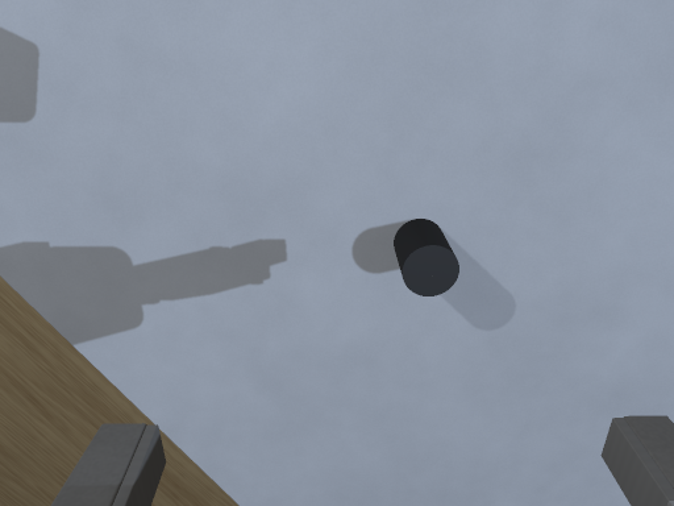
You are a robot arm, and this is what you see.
(1) Of pixel <600, 23> and pixel <456, 410>, is the latter farther from the camera? Return a boolean.
Solution: True
(2) How much distance lies between the cap at <425, 257> and pixel <600, 23>, point to point?
Solution: 10.8 cm.
(3) What's the spatial distance between pixel <550, 274> and pixel <456, 410>?
Solution: 8.6 cm.
(4) Which is closer to the camera if you compare pixel <178, 356> and the cap at <425, 257>?
Solution: The cap at <425, 257>.
(5) How far are pixel <82, 120> and pixel <481, 285> from each other?
Solution: 18.2 cm.
